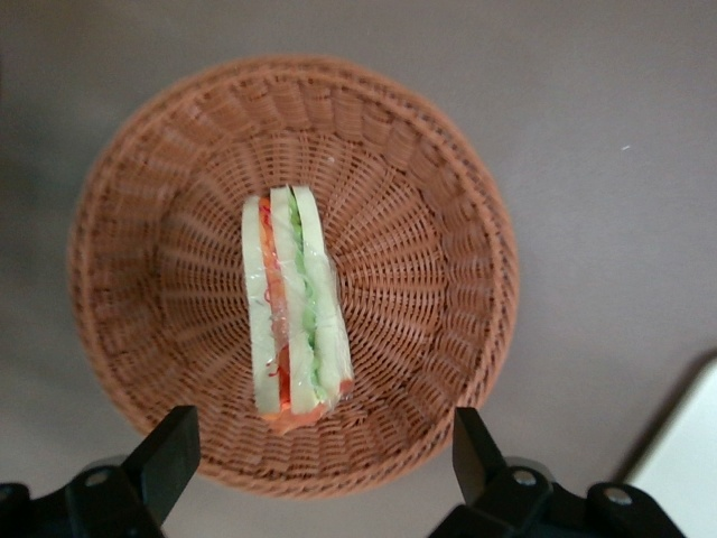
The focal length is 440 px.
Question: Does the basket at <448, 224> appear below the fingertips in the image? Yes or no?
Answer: No.

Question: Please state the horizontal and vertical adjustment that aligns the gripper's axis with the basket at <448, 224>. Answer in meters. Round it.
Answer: 0.07 right; 0.06 up

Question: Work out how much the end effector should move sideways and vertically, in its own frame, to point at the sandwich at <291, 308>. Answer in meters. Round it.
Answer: 0.03 left; 0.02 up

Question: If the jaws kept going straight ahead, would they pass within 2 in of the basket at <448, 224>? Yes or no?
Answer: No.

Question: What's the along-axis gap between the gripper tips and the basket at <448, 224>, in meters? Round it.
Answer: 0.15

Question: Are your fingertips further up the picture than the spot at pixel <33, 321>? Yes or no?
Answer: No.

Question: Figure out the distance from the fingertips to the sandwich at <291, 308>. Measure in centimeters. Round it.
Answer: 9

